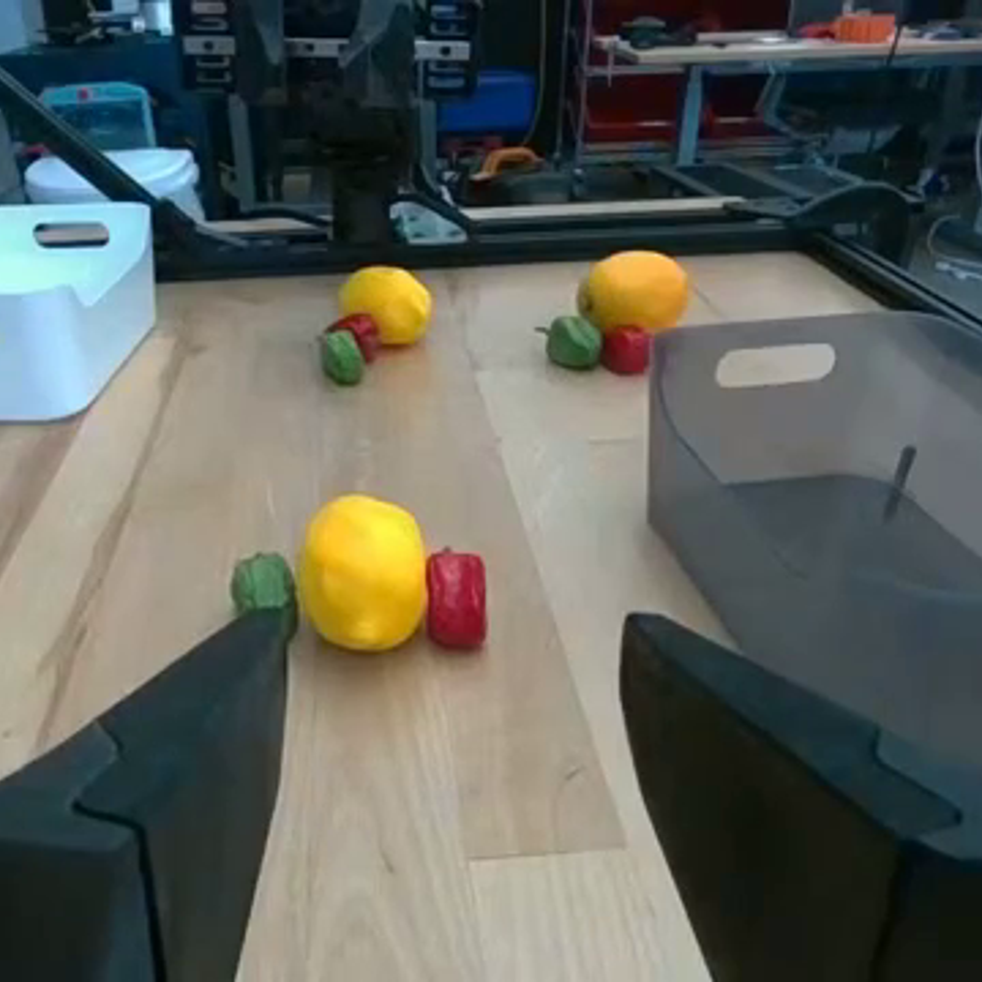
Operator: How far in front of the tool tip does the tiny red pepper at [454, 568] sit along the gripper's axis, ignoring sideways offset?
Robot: 8.3 in along the approach axis.
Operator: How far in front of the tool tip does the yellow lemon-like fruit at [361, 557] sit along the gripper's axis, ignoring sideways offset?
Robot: 7.6 in along the approach axis.
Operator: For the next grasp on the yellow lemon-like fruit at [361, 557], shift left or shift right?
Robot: Hmm, left.
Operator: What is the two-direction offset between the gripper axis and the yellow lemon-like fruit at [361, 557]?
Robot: It's 0.6 in left and 2.9 in down in the gripper's frame.
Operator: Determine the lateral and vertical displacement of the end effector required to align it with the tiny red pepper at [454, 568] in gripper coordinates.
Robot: The sideways and vertical offset from the gripper's axis to the tiny red pepper at [454, 568] is 0.7 in right and 3.5 in down.
